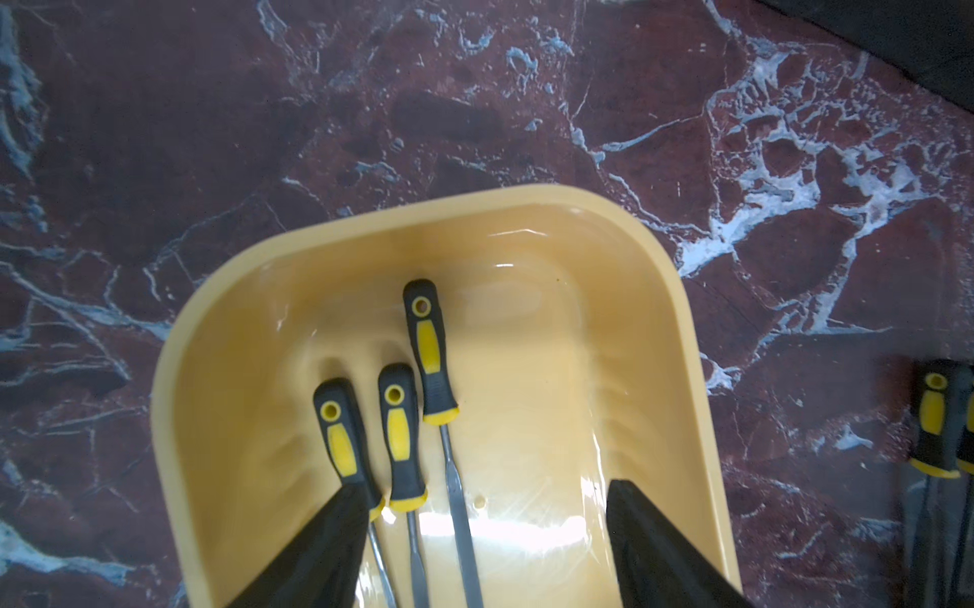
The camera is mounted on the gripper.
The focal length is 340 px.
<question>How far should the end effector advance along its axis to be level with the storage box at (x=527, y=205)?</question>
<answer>45 millimeters ahead.</answer>
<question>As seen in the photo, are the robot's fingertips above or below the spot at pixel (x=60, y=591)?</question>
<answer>In the photo, the robot's fingertips are above the spot at pixel (x=60, y=591).</answer>
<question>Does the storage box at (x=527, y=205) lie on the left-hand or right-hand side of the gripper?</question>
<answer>I'm going with right.</answer>
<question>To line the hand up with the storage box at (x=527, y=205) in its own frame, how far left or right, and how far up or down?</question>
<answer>Move 13 millimeters to the right and 65 millimeters up.</answer>
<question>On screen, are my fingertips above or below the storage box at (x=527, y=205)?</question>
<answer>The fingertips appear below the storage box at (x=527, y=205) in the frame.</answer>
